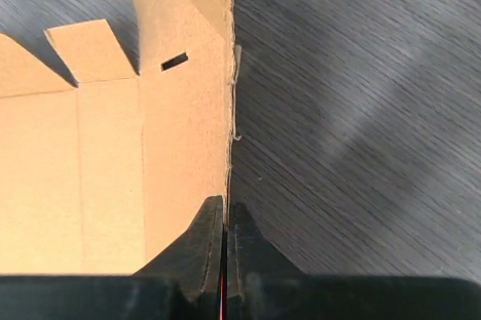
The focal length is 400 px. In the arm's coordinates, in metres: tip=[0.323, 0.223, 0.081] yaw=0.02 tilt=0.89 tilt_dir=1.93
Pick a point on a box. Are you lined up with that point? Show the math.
Box: pixel (109, 151)
Going straight down, the gripper lands at: (275, 189)
Gap right in the picture ≈ -0.105 m
Gap up in the picture ≈ 0.018 m
Picture right, in the arm's axes = (cos(yaw), sin(yaw)) = (cos(0.02), sin(0.02)) = (1.000, 0.020)
Picture up, in the arm's axes = (-sin(yaw), cos(yaw)) = (-0.020, 1.000)
Move = gap right × picture right + gap up × picture up = -0.105 × (1.000, 0.020) + 0.018 × (-0.020, 1.000) = (-0.105, 0.016) m
New position = tip + move = (0.323, 0.223) + (-0.105, 0.016) = (0.218, 0.239) m
Distance to move = √((-0.105)² + 0.016²) = 0.106 m
Lined up (within 0.02 m)? 0.106 ≥ 0.02, so no
